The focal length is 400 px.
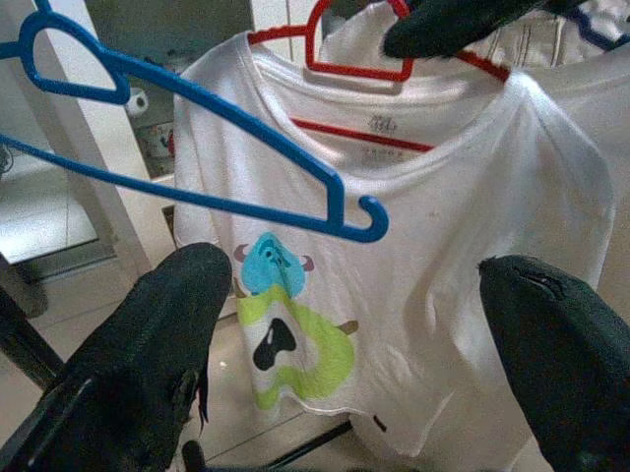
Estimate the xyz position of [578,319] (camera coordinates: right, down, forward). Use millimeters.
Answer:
(46, 14, 70)

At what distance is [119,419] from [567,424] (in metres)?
0.077

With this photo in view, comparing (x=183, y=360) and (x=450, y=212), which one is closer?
(x=183, y=360)

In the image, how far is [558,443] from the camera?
0.073 m

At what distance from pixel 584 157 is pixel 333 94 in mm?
176

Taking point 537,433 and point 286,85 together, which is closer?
point 537,433

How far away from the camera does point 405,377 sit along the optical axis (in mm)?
474

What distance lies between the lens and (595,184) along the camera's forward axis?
25.2 centimetres

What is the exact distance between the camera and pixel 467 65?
0.266 metres

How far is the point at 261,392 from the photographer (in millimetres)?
569

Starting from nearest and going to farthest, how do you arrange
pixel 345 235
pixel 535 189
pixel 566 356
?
pixel 566 356 < pixel 345 235 < pixel 535 189

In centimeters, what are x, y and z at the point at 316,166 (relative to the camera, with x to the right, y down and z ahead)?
(-0.1, -3.0, 17.0)

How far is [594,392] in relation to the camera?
6.5 cm

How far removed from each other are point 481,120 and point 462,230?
0.295 feet

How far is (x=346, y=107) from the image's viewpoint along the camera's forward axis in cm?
30.8

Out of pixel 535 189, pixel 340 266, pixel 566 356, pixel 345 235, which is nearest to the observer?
pixel 566 356

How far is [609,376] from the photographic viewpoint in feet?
0.208

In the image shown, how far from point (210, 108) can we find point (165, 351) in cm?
13.0

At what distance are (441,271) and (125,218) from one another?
66.4cm

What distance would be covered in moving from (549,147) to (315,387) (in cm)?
43.5

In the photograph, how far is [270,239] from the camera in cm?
43.2

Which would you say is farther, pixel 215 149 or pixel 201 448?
pixel 201 448

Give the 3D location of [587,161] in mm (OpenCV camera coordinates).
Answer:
(169, -48, 249)
